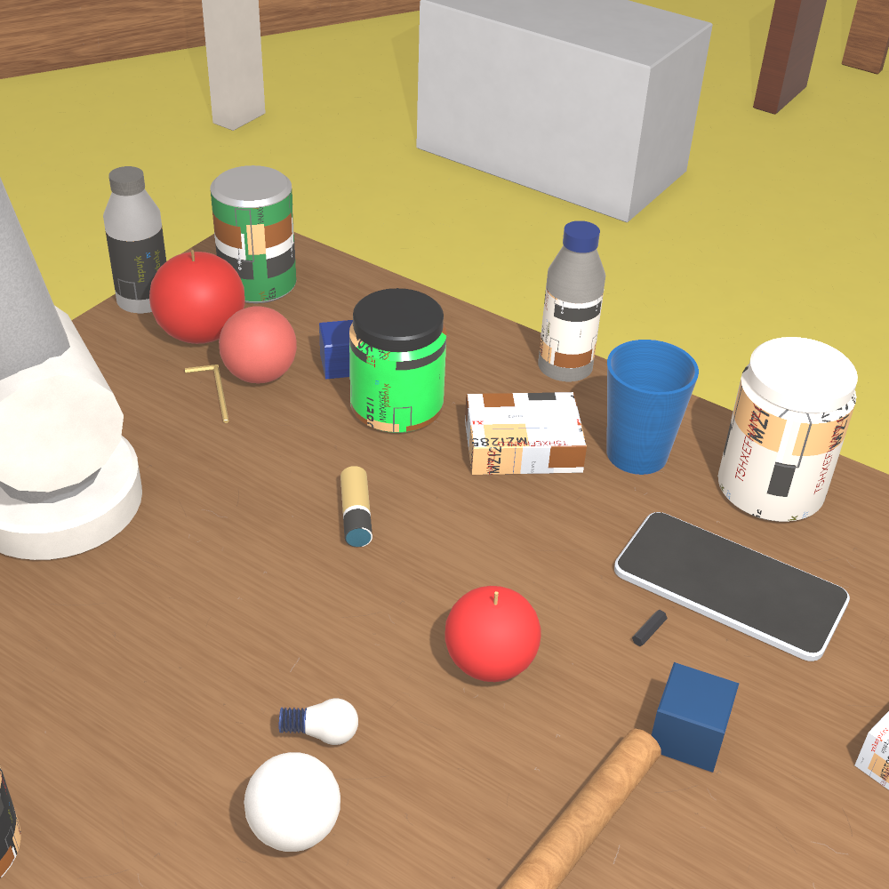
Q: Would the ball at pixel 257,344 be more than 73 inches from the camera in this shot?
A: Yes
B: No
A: B
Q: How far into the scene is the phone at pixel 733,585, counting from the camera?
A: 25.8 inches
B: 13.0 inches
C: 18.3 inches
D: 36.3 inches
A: D
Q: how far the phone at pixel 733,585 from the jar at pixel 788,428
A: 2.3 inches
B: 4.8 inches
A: B
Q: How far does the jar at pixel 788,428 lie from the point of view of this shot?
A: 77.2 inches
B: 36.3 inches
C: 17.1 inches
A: B
